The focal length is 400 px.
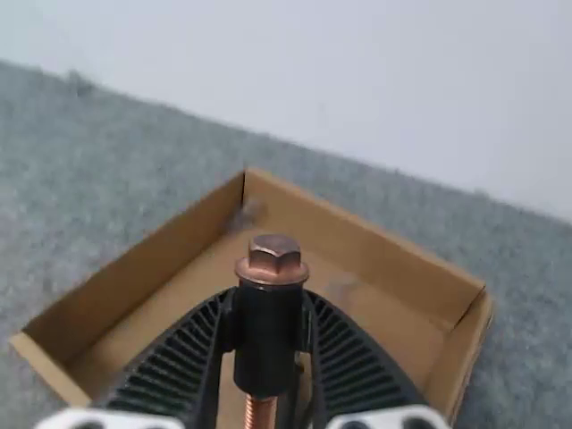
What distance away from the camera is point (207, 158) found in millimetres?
332

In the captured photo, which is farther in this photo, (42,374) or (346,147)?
(346,147)

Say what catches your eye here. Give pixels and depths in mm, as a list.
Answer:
- open box [117, 305]: 212 mm

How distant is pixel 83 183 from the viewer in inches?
11.65

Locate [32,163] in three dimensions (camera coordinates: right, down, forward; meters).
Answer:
(-0.201, -0.040, 0.309)

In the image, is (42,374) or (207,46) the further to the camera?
(207,46)

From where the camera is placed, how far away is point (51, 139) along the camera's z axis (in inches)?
13.07

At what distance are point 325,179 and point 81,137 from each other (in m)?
0.21

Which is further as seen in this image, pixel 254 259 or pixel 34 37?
pixel 34 37

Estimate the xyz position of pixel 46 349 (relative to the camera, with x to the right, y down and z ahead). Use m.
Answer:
(-0.115, 0.062, 0.186)

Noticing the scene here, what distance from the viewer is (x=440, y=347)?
223 millimetres

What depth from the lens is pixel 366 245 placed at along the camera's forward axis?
23.3 centimetres

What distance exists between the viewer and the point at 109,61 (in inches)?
15.14

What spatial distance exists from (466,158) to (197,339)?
28.3cm

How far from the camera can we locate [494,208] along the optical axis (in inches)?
12.35

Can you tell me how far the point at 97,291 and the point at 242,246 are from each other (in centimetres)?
9.1

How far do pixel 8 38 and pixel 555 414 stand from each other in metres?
0.55

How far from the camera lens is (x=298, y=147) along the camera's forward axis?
0.36 meters
